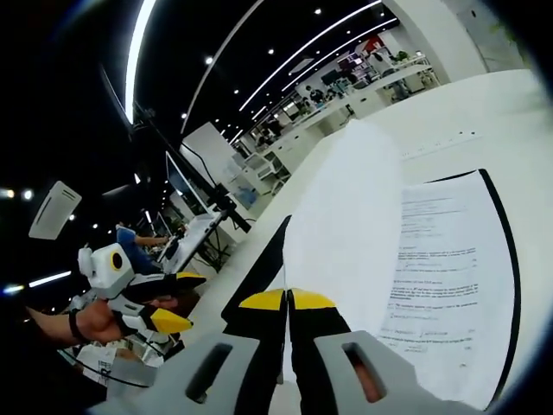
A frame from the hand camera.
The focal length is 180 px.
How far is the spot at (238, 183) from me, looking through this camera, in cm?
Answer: Around 428.6 cm.
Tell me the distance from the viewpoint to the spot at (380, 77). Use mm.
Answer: Depth: 2835 mm.
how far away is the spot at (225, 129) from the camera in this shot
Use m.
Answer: It's roughly 5.239 m from the lens.
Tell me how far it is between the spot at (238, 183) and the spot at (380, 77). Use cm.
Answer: My estimate is 427.9 cm.
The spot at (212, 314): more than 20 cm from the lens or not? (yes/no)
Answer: Yes
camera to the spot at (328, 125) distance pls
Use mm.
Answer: The depth is 2921 mm.
